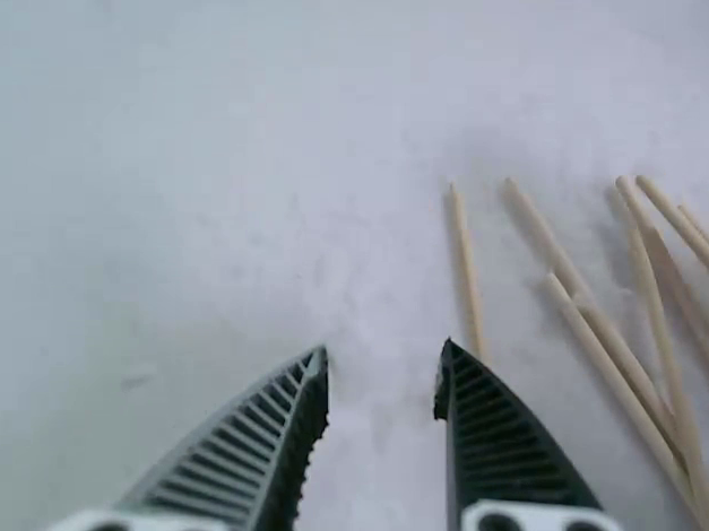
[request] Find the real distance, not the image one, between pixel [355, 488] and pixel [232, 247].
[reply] The distance is about 118 mm.
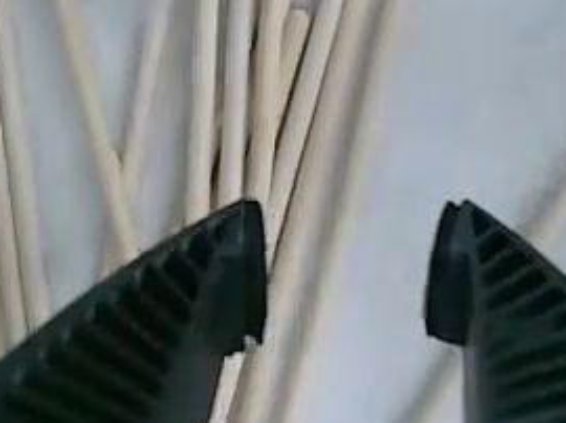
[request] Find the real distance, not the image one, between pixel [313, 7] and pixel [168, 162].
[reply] The distance is about 52 mm.
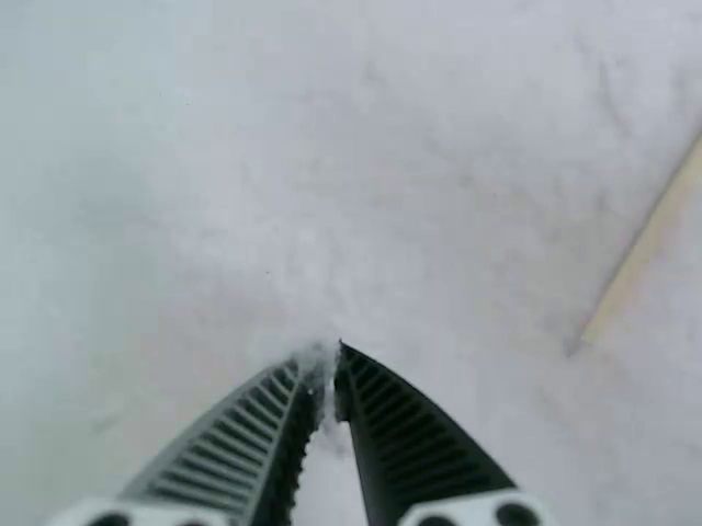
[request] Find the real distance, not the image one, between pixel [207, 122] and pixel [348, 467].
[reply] The distance is about 142 mm.
